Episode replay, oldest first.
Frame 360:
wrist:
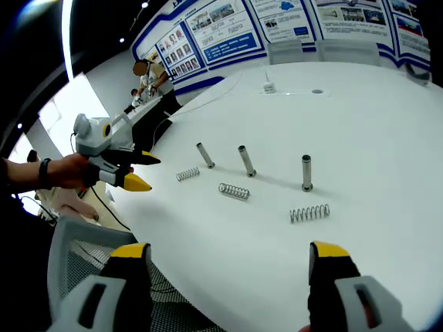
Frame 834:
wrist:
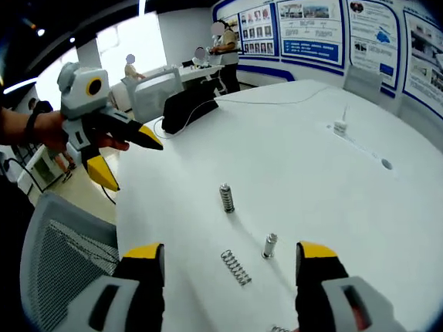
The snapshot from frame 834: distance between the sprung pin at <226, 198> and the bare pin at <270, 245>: 0.094 metres.
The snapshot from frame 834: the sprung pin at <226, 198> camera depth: 0.227 metres.
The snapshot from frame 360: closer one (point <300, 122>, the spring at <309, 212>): The spring at <309, 212>.
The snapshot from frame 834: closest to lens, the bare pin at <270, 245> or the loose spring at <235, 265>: The bare pin.
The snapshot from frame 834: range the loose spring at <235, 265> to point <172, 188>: 0.193 metres.
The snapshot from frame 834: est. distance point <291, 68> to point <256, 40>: 1.014 metres.
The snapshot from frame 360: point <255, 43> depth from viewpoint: 1.782 metres.
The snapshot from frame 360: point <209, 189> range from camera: 0.292 metres.
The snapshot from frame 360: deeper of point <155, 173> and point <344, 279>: Point <155, 173>.
